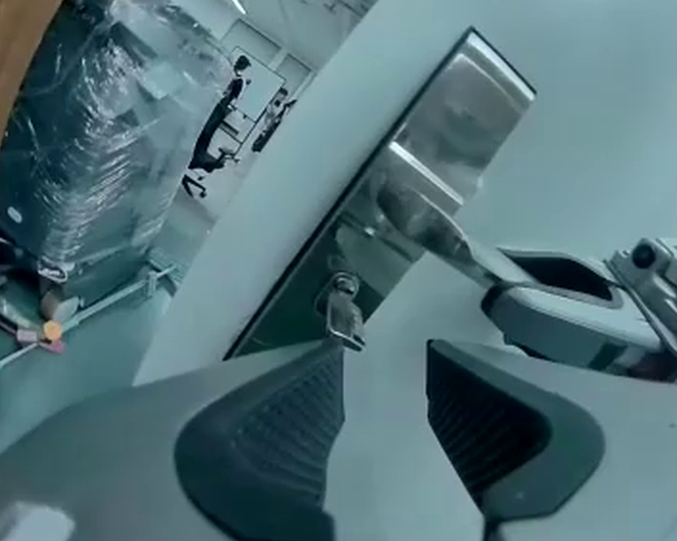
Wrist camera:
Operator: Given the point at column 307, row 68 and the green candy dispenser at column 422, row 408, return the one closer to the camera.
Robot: Not in frame.
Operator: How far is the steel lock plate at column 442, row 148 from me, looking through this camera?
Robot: 16.2 cm.
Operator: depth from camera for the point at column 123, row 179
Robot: 70.4 cm.
